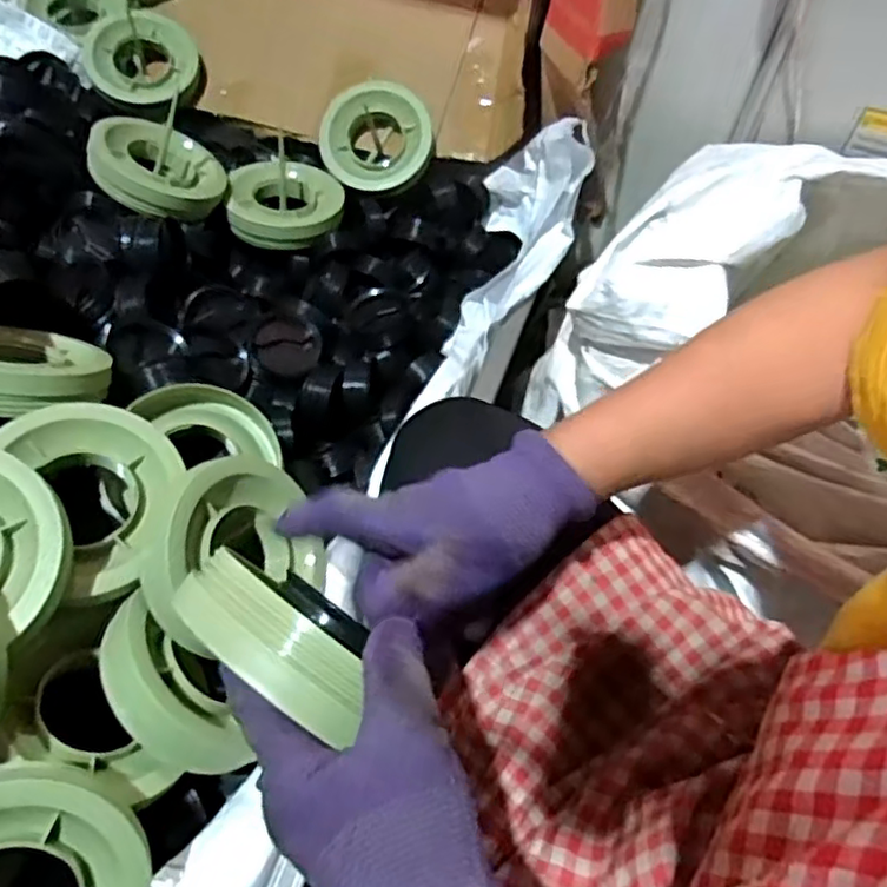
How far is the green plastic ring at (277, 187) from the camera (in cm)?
84.4
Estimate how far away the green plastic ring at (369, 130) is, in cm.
90.5
